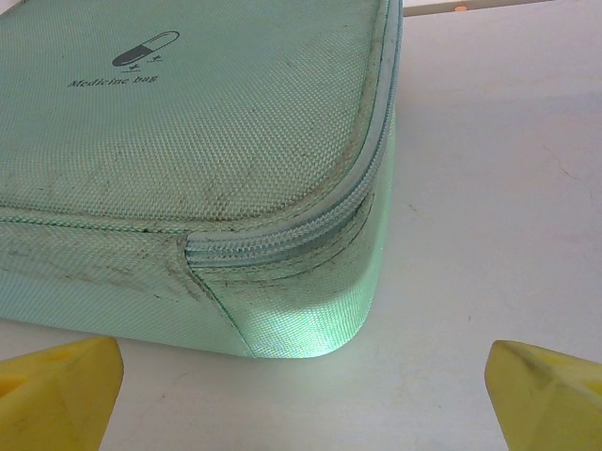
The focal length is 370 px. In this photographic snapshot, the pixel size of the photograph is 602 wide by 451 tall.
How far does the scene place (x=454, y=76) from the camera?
0.282 m

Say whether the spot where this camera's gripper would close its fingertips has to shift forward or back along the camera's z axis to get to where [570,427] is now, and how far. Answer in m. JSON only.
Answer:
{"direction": "back", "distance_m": 0.027}

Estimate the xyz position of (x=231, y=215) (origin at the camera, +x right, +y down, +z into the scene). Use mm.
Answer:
(-18, -3, 102)

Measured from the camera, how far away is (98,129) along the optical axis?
143mm

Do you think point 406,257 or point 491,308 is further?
point 406,257

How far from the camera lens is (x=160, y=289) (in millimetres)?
122

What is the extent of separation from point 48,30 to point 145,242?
0.648 ft

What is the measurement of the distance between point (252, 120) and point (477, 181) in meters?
0.146

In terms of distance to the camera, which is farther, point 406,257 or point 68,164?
point 406,257

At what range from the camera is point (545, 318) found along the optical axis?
15.7 centimetres

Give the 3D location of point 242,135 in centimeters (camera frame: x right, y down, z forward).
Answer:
(-1.9, -3.0, 12.2)

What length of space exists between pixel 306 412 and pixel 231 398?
0.032 m

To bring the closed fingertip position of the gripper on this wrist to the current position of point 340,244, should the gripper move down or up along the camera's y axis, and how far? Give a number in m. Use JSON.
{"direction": "up", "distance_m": 0.028}

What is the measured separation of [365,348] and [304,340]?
3.2cm

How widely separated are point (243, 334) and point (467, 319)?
0.319 feet

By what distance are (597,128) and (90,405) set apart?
28.9 cm

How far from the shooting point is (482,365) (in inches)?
5.87

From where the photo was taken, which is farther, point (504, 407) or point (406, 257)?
point (406, 257)

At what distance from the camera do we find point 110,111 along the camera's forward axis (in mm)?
151

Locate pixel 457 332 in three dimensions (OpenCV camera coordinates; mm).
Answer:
(69, 46, 159)

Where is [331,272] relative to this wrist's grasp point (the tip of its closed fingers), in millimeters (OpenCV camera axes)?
(9, -19, 22)

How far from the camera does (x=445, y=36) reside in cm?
32.4

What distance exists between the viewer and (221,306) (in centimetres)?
12.5

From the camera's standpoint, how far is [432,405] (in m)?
0.143

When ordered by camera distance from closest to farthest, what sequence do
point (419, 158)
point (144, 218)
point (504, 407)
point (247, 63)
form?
1. point (504, 407)
2. point (144, 218)
3. point (247, 63)
4. point (419, 158)

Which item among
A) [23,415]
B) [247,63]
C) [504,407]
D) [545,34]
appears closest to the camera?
[23,415]

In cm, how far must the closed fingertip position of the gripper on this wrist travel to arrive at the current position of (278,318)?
3.7
